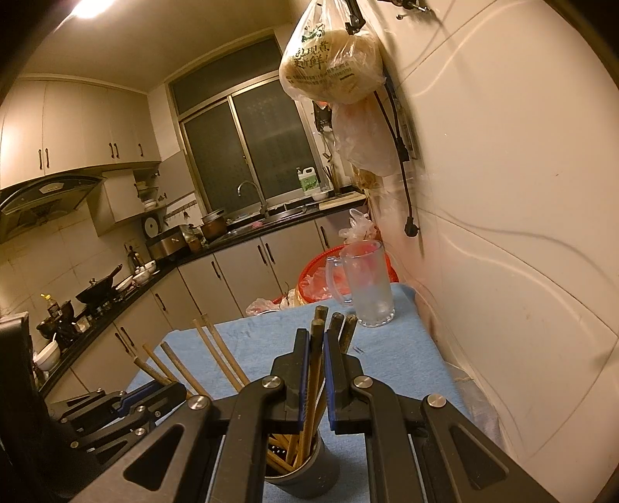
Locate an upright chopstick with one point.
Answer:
(315,372)

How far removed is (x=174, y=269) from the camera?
1553 mm

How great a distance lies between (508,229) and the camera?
22.5cm

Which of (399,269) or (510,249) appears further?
(399,269)

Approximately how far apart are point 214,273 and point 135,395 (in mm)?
1590

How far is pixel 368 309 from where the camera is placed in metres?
0.44

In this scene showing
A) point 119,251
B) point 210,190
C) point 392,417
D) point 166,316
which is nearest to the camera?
point 392,417

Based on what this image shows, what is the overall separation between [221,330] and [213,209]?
179.0 centimetres

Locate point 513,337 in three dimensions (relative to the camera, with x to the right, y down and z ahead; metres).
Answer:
(0.291, 0.093, 0.245)

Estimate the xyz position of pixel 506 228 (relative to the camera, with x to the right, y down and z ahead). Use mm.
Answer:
(250, -58, 227)

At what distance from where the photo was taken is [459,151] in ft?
0.91

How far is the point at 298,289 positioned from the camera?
0.85m

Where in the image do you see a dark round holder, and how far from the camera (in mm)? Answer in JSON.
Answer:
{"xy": [306, 470], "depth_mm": 147}

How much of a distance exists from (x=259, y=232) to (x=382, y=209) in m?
0.80

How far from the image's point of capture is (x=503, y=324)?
0.885ft

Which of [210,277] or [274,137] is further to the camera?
[274,137]

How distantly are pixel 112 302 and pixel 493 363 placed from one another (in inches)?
69.05

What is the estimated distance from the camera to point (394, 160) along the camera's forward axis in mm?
521

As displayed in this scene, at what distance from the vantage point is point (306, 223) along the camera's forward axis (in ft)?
4.72
